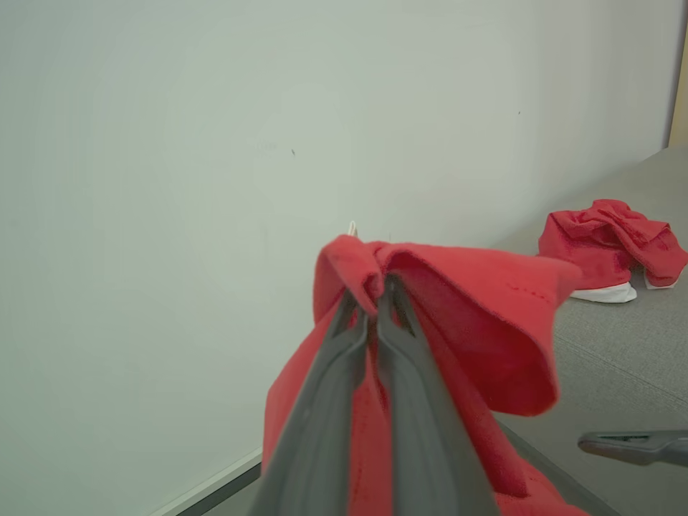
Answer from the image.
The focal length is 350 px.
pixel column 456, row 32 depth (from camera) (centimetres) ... 65
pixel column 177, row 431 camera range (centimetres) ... 59
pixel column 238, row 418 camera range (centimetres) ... 65
